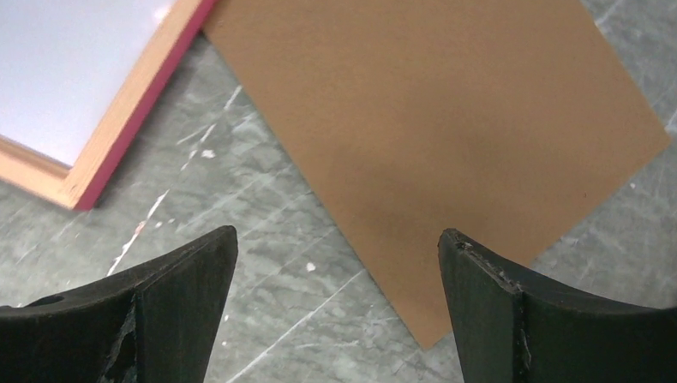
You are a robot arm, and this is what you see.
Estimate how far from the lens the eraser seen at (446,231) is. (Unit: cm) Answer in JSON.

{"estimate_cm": null}

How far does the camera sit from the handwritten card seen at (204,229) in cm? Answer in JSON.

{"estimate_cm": null}

